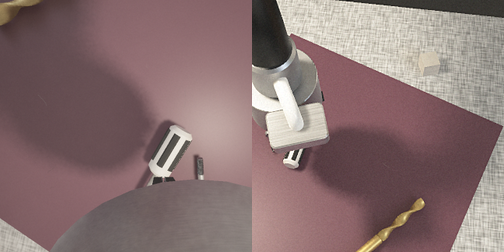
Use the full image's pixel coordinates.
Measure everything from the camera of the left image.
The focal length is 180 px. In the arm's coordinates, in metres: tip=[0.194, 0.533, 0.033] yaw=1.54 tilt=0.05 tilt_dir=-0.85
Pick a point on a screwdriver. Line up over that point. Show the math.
Screwdriver: at (168, 152)
Going straight down, the gripper lands at: (162, 165)
Gap right in the image ~ 0.006 m
Gap up in the image ~ 0.010 m
Image right, in the arm's axes = (cos(yaw), sin(yaw)) = (cos(1.54), sin(1.54)) = (0.031, 1.000)
Image up, in the arm's axes = (-sin(yaw), cos(yaw)) = (-1.000, 0.031)
Move = gap right * image right + gap up * image up = 0.006 * (0.031, 1.000) + 0.010 * (-1.000, 0.031) = (-0.010, 0.006) m
Goal = tip + move = (0.194, 0.533) + (-0.010, 0.006) = (0.184, 0.539) m
Length of the move = sqrt((-0.010)**2 + 0.006**2) = 0.012 m
Lined up already (within 0.02 m)? 0.012 < 0.02, so yes
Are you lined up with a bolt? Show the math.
Bolt: at (200, 168)
Going straight down, the gripper lands at: (162, 165)
Gap right in the image ~ 0.036 m
Gap up in the image ~ -0.011 m
Image right, in the arm's axes = (cos(yaw), sin(yaw)) = (cos(1.54), sin(1.54)) = (0.031, 1.000)
Image up, in the arm's axes = (-sin(yaw), cos(yaw)) = (-1.000, 0.031)
Move = gap right * image right + gap up * image up = 0.036 * (0.031, 1.000) + (-0.011) * (-1.000, 0.031) = (0.012, 0.036) m
Goal = tip + move = (0.194, 0.533) + (0.012, 0.036) = (0.206, 0.569) m
Length of the move = sqrt(0.012**2 + 0.036**2) = 0.038 m
Lined up (within 0.02 m)? 0.038 >= 0.02, so no
